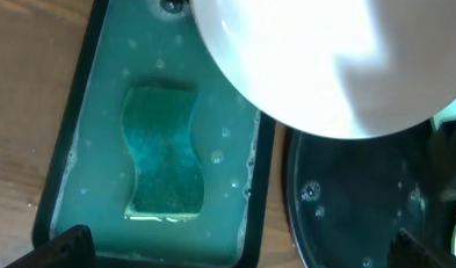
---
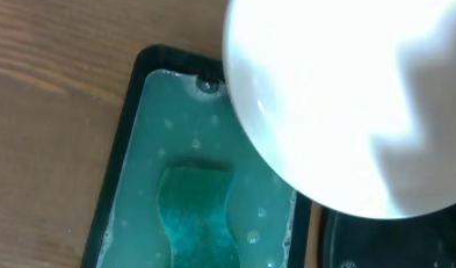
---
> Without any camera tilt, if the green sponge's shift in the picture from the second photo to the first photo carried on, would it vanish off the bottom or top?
top
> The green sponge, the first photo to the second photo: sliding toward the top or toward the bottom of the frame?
toward the bottom
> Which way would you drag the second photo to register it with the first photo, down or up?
up
